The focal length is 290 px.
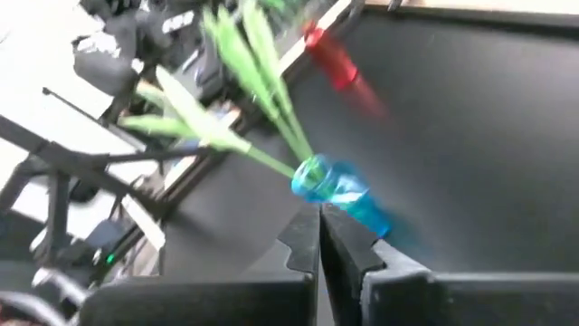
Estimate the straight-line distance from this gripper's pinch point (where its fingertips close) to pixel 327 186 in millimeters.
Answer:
180

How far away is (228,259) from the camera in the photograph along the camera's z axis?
505 millimetres

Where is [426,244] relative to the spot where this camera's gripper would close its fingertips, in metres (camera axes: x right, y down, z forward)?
(0.129, 0.069, 0.202)

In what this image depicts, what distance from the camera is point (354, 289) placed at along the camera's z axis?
65 mm

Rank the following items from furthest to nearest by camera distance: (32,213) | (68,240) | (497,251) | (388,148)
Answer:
(32,213) → (68,240) → (388,148) → (497,251)

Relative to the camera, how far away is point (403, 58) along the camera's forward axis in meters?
0.520

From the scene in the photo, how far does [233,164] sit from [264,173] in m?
0.136

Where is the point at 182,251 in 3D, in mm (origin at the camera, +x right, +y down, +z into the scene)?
(-238, 186, 617)

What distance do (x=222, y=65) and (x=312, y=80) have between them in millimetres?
211

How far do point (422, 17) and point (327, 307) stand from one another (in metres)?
0.535

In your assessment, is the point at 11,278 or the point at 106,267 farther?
the point at 11,278

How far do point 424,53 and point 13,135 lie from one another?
31.45 inches

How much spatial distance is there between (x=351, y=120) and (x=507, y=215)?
285mm

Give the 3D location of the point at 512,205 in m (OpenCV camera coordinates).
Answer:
(0.210, 0.041, 0.282)

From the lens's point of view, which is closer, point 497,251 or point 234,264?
point 497,251

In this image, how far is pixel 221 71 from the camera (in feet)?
2.143

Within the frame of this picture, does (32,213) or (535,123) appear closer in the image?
(535,123)

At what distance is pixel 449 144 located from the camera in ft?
1.191

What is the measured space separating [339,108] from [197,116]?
35.0 cm

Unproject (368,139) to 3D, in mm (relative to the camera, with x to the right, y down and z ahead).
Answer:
(115, -36, 458)

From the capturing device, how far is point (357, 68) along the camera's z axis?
1.959 feet

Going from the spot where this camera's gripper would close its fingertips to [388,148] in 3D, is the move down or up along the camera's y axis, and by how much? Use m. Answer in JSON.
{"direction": "up", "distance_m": 0.039}

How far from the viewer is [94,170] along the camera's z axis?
2.191ft

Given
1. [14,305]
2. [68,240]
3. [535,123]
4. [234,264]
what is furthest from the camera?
[14,305]

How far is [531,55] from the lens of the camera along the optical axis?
14.27 inches

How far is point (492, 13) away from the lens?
1.410 ft

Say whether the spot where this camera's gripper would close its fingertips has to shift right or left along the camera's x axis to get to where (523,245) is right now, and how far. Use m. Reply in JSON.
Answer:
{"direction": "right", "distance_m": 0.192}
